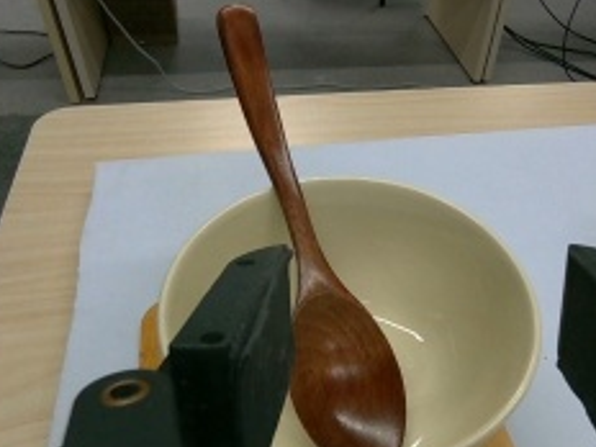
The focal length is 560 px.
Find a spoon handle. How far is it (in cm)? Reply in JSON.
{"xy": [237, 21], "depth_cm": 21.4}
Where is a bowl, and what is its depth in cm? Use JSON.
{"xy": [425, 265], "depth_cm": 22.8}
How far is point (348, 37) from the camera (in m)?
1.99
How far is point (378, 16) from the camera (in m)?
2.14
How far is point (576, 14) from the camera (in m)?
2.29
